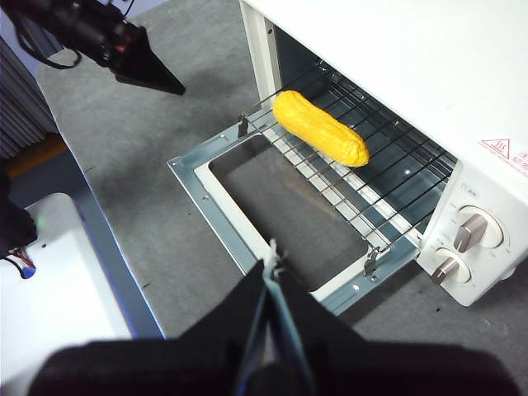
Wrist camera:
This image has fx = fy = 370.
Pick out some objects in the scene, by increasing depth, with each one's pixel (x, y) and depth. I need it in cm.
- white toaster oven: [436, 92], 28.2 cm
- yellow corn cob: [301, 118], 41.6 cm

